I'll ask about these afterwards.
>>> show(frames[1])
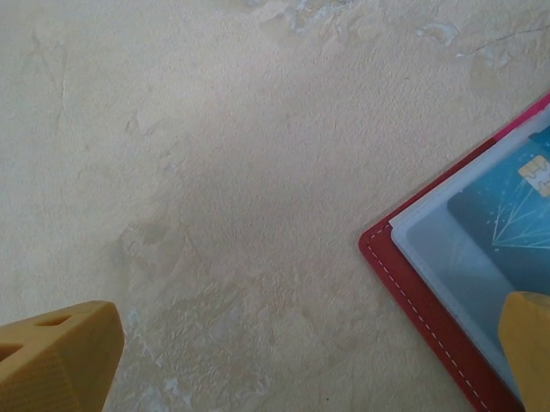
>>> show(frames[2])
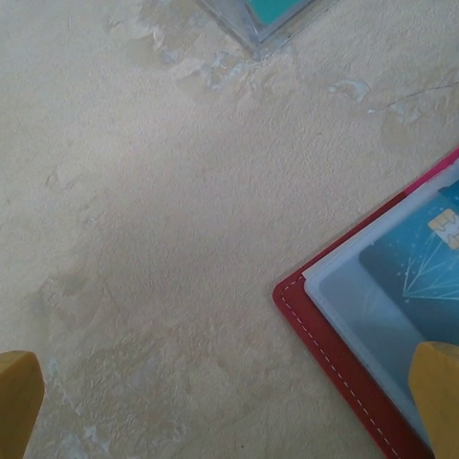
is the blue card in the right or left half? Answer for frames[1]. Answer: right
